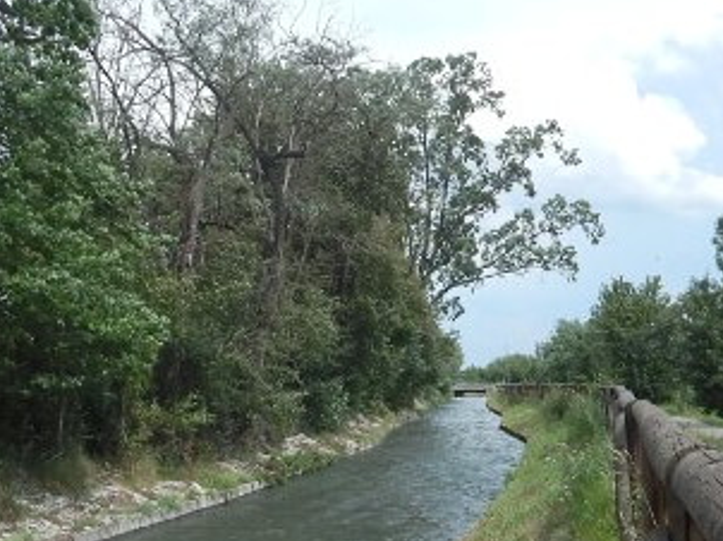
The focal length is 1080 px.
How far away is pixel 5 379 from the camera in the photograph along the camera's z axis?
1902 centimetres

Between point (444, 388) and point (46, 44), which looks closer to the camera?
point (46, 44)

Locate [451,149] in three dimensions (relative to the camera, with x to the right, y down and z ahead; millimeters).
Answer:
(4736, -6268, 57940)

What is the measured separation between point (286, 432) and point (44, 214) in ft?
45.3

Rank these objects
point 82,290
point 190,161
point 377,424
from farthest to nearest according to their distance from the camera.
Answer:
point 377,424
point 190,161
point 82,290

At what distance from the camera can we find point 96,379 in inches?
778

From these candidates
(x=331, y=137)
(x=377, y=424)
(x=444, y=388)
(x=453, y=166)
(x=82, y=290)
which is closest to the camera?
(x=82, y=290)

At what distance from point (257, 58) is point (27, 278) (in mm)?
14101

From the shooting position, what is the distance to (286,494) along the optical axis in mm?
23726

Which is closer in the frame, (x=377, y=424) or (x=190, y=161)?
(x=190, y=161)

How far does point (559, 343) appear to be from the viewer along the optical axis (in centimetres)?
7118

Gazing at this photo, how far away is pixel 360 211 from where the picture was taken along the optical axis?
127 feet

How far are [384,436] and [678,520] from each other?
38.7 meters

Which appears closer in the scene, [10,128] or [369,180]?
[10,128]

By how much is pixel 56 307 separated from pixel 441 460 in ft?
52.7

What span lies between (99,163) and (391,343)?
25.0 metres

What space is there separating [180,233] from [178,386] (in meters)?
4.82

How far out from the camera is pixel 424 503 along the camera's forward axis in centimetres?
2123

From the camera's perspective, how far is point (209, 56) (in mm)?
28813

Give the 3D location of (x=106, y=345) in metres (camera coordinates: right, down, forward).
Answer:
(-4.52, 1.35, 19.22)

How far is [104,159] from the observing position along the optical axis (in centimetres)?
1921

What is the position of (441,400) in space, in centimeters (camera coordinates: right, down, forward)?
(562, 917, 7521)

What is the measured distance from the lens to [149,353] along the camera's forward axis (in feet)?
64.8
